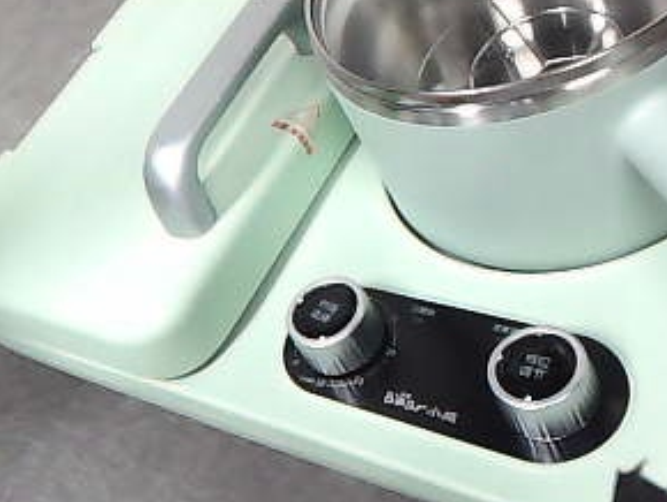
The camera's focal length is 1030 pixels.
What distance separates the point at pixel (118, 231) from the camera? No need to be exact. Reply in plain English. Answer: Looking through the camera, the point at pixel (118, 231) is about 17in away.
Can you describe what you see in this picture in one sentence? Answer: I see a mint green kitchen appliance on a grey surface, with a silver handle on its left section, a pot with a shiny metal interior on the right, and a black control panel with two knobs at the front.
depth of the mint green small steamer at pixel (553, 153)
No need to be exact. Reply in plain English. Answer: The estimated depth of the mint green small steamer at pixel (553, 153) from the camera is 13in.
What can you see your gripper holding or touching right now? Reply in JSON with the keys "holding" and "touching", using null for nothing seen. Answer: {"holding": null, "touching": null}
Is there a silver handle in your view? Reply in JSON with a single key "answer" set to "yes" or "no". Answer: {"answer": "yes"}
